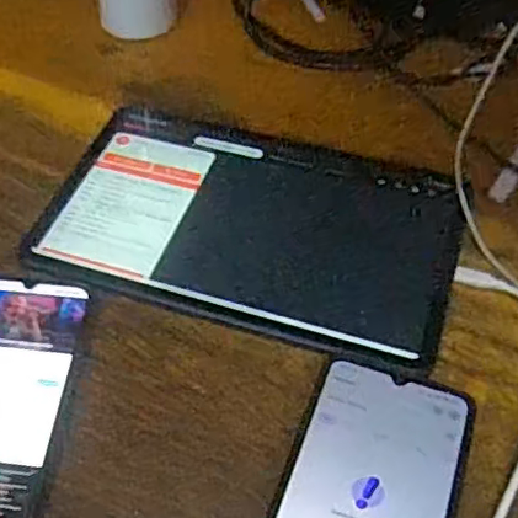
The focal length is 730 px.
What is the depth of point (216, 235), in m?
0.46
